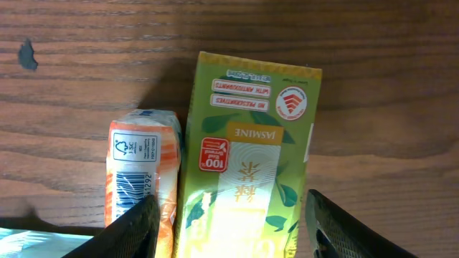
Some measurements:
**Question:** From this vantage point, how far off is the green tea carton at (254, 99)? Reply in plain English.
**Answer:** The green tea carton at (254, 99) appears at a camera distance of 9.8cm.

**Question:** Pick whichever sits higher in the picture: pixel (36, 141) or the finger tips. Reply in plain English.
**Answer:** Pixel (36, 141) is higher in the picture.

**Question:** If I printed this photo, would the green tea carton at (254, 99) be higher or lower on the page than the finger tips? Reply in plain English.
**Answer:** In the photo, the green tea carton at (254, 99) appears higher than the finger tips.

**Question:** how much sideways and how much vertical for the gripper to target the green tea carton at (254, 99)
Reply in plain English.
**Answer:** The sideways and vertical offset from the gripper's axis to the green tea carton at (254, 99) is 1.1cm to the right and 4.1cm up.

